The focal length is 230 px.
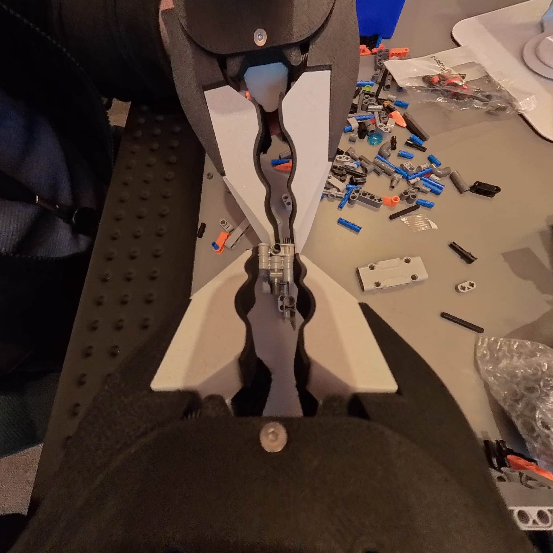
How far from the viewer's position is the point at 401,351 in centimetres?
7.3

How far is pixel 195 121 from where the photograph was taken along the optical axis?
124mm

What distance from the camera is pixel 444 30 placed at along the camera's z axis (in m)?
0.31

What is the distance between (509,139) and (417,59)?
0.482ft

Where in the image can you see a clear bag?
[454, 83]

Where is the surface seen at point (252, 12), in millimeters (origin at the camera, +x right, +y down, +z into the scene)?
(-11, -117, 102)

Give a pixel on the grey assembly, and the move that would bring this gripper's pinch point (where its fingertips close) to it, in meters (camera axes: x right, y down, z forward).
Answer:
(275,263), offset (-0.001, 0.007, -0.008)

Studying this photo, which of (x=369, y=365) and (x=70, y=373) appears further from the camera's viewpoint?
(x=70, y=373)

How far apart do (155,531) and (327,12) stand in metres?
0.17

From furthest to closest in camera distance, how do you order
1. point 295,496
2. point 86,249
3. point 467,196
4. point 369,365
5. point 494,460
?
point 86,249 → point 467,196 → point 494,460 → point 369,365 → point 295,496

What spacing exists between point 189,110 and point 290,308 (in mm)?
122

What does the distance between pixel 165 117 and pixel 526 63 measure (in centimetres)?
42.8

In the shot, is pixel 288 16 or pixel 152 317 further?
pixel 152 317

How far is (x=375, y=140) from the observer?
10.23 inches

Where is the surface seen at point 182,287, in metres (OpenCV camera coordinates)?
(-0.087, 0.010, 0.214)

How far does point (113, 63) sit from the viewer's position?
25.0 cm

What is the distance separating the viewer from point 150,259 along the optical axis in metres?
0.21

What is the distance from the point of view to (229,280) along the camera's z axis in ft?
0.34

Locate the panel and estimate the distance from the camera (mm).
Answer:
(392, 274), 205 mm

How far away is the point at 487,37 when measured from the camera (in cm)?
29.4
